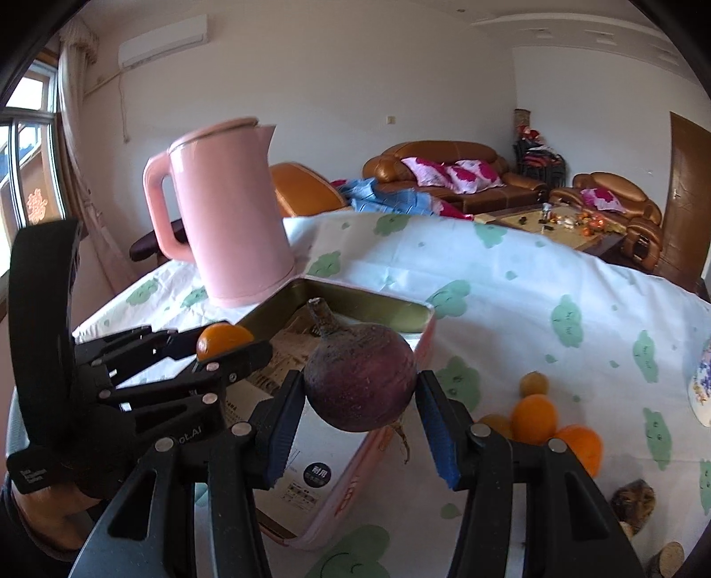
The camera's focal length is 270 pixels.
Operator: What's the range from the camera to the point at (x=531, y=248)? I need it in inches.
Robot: The depth is 10.8 in.
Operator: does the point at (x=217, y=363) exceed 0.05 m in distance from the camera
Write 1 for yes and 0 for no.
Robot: 1
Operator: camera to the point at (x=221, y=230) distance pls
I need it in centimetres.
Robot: Depth: 28.3 cm.
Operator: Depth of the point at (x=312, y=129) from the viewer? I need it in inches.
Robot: Looks like 82.1 in.
